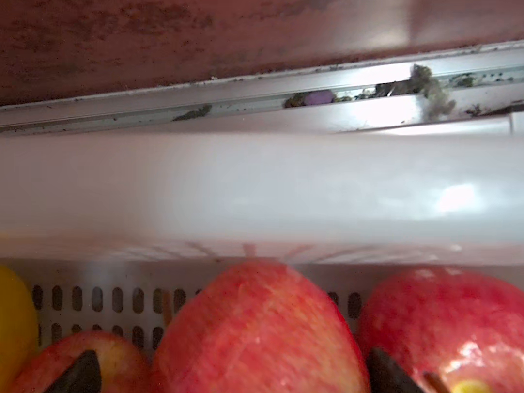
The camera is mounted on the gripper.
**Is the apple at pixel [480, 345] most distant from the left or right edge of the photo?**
Left

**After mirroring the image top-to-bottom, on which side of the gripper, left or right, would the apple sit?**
Right

